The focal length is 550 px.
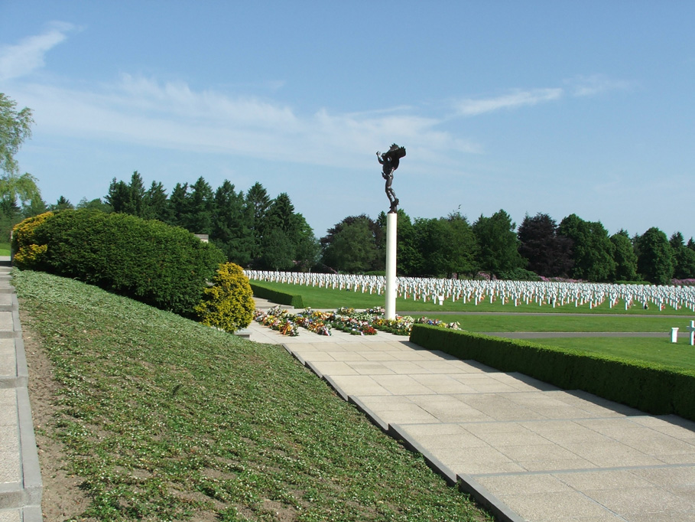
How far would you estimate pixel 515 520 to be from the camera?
378cm

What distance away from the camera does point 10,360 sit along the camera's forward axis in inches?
212

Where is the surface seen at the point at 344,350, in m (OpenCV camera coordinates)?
(-0.08, 2.30, 14.20)

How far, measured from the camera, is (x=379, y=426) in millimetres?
6578

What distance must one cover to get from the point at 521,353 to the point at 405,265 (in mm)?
51836

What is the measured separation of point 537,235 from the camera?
217ft

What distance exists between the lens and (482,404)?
834 cm

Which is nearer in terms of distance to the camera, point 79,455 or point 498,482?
point 79,455

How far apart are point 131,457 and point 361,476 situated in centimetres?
185

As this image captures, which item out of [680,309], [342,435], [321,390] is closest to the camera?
[342,435]

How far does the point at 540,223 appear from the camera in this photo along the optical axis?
219ft

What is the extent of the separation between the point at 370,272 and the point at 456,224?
11.2m

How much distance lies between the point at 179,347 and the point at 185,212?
62.1 metres

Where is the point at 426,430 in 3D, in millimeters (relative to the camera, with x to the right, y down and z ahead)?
(912, 1961, 6363)

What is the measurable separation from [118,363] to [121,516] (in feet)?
10.2

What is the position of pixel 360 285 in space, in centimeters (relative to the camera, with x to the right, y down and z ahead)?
(100, 185, 4216)

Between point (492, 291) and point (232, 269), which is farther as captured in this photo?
point (492, 291)

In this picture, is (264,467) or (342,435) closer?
(264,467)

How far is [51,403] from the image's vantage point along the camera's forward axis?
4.54 m

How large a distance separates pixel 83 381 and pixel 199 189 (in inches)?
2504

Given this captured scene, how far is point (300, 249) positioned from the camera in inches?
2692

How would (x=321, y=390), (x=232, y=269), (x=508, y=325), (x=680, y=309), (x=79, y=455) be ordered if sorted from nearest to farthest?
(x=79, y=455), (x=321, y=390), (x=232, y=269), (x=508, y=325), (x=680, y=309)

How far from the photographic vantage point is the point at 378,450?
217 inches
